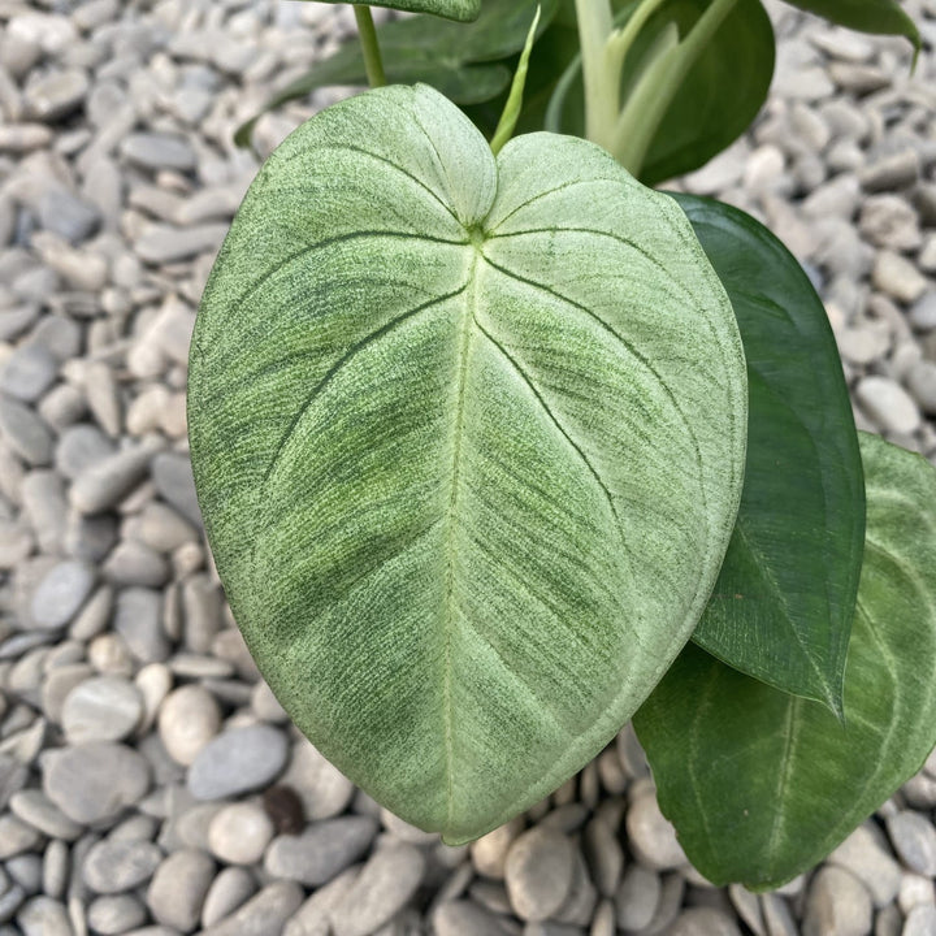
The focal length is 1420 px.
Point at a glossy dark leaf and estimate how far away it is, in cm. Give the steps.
Position in the image: (784, 472)
Edge pixels: (753, 219), (804, 694)
Apparent size = √((804 - 753)² + (694 - 219)²) = 478 px
Actual size ≈ 10.7 cm
Distance from the camera = focal length · actual size / apparent size = 1420 · 10.7 / 478 = 31.8 cm
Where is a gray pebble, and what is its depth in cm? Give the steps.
Position in the image: (320, 850)
Edge pixels: (267, 870), (376, 828)
Apparent size = √((376 - 267)² + (870 - 828)²) = 117 px
Actual size ≈ 3.4 cm
Distance from the camera = focal length · actual size / apparent size = 1420 · 3.4 / 117 = 41.3 cm
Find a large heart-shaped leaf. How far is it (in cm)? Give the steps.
Position in the image: (464, 450)
Edge pixels: (433, 91), (485, 830)
Apparent size = √((485 - 433)² + (830 - 91)²) = 741 px
Actual size ≈ 13.9 cm
Distance from the camera = focal length · actual size / apparent size = 1420 · 13.9 / 741 = 26.6 cm
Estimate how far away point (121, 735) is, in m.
0.450
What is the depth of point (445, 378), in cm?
26.9
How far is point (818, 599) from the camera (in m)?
0.303
